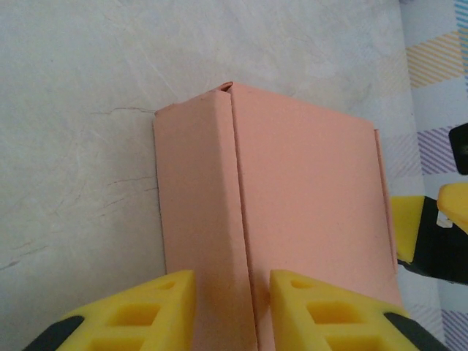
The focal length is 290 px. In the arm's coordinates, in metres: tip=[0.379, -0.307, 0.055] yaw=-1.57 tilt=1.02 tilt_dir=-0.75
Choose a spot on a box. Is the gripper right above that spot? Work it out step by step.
Box: at (272, 178)
Going straight down, the gripper lands at: (232, 285)
Gap right in the image ≈ 0.016 m
Gap up in the image ≈ 0.037 m
Image right, in the arm's axes = (cos(yaw), sin(yaw)) = (cos(-1.57), sin(-1.57)) = (0.001, -1.000)
Image up, in the arm's axes = (-sin(yaw), cos(yaw)) = (1.000, 0.001)
Move = gap right * image right + gap up * image up = 0.016 * (0.001, -1.000) + 0.037 * (1.000, 0.001) = (0.037, -0.016) m
Goal = tip + move = (0.379, -0.307) + (0.037, -0.016) = (0.416, -0.323) m
Length of the move = sqrt(0.037^2 + (-0.016)^2) = 0.040 m
Lined up (within 0.02 m)? 0.040 >= 0.02, so no
